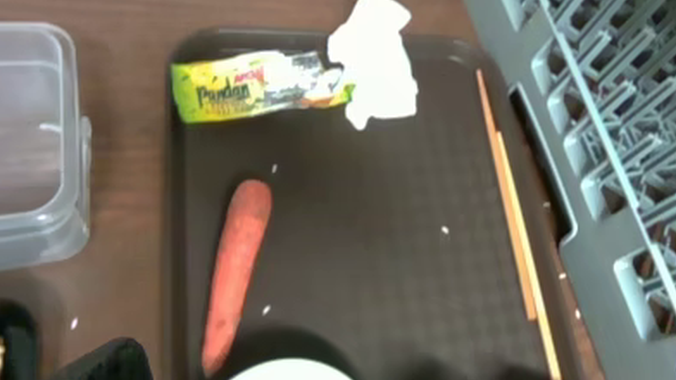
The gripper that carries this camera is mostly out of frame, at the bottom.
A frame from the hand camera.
### The distance from the gripper fingertips to the white tissue is what? No need to be exact. Reply in plain English.
Straight-line range from the fingertips to the white tissue: 43 cm.

### How far ahead of the fingertips, along the approach axis, is the orange carrot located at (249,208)? No need to be exact. Reply in plain English.
Along the gripper's pointing direction, the orange carrot lies ahead of the fingertips by 27 cm.

### Test item: indicate whether the orange carrot is located left or right of the gripper. Reply in plain English.
The lateral correction needed for the orange carrot is to the left.

